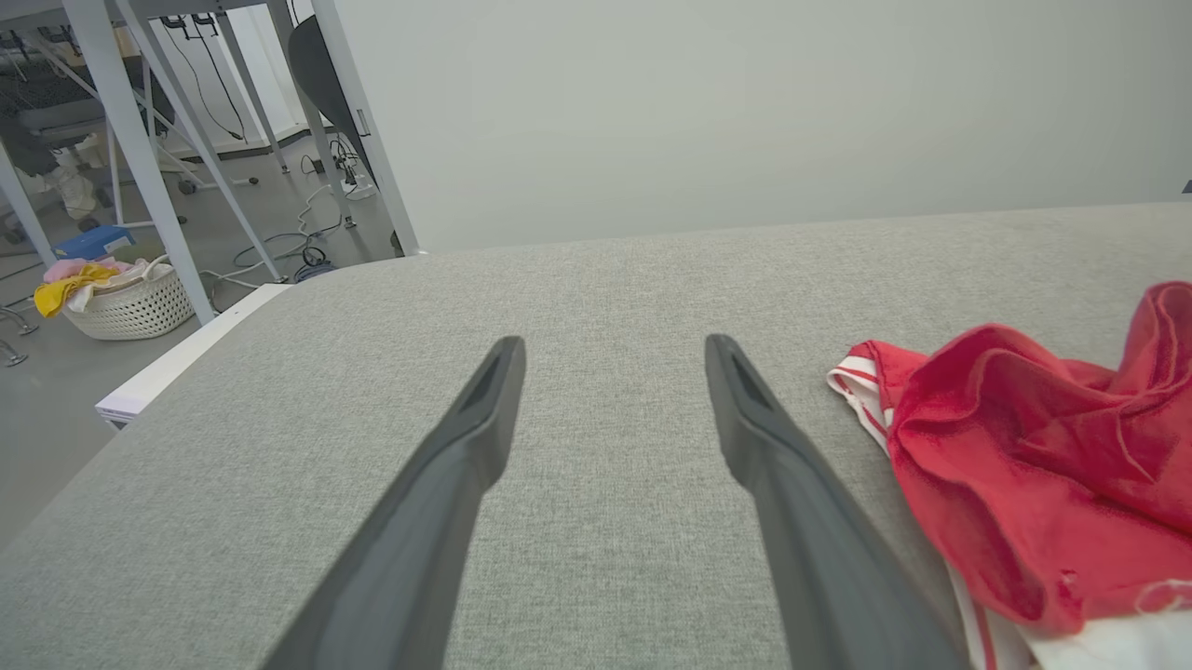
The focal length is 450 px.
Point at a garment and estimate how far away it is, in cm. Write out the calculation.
Pixel: (1042, 465)
Endpoints: (1015, 330), (1074, 633)
Size in pixels = √((1074 - 1015)² + (633 - 330)²) = 309 px
True size ≈ 10.0 cm
Depth = focal length · true size / size in pixels = 450 · 10.0 / 309 = 14.6 cm
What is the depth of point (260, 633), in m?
0.17
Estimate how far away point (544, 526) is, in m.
0.20
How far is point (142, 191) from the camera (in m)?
0.84
